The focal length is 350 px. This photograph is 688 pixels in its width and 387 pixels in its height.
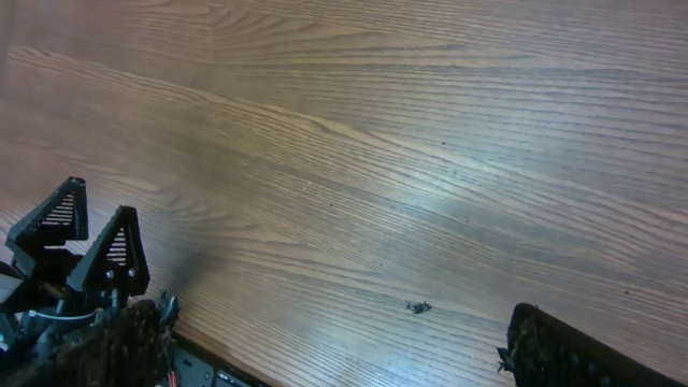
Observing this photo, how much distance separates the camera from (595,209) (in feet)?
1.152

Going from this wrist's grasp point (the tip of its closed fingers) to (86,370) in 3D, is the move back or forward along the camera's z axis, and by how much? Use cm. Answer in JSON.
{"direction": "back", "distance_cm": 3.0}

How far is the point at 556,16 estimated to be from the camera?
0.364m

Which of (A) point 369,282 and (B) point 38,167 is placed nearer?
(A) point 369,282

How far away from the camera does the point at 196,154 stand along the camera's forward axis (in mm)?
524

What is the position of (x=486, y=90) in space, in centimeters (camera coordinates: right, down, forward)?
(16.1, -11.2, 38.7)

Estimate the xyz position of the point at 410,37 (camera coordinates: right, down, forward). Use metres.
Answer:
(0.082, -0.185, 0.415)

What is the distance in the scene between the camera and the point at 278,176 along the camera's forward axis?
475 millimetres

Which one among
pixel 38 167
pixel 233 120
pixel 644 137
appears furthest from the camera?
pixel 38 167

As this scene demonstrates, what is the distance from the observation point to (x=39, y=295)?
12.90 inches

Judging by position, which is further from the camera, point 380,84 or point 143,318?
point 380,84

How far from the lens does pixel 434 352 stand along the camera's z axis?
405mm

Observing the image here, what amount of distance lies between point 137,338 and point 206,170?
468mm

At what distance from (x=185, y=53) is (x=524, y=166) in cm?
49.9

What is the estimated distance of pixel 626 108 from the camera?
0.343 meters

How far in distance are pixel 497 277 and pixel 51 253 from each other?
467 mm

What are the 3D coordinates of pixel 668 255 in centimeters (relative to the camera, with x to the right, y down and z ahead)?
(31.3, 6.1, 33.1)

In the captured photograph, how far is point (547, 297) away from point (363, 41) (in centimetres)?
36.1

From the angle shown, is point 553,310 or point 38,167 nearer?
point 553,310

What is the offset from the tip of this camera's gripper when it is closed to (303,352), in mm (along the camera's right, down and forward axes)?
(-50, 179, 369)

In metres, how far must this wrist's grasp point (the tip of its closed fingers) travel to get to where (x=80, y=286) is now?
0.315

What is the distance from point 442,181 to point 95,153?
0.581m

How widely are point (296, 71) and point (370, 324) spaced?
34.1cm

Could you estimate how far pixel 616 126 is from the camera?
345 mm

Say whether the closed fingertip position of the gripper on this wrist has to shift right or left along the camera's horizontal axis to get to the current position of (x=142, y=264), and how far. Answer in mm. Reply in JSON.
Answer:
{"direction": "left", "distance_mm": 200}

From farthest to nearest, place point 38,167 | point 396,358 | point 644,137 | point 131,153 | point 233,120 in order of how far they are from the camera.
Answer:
point 38,167
point 131,153
point 233,120
point 396,358
point 644,137

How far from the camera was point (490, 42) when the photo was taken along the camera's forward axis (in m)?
0.385
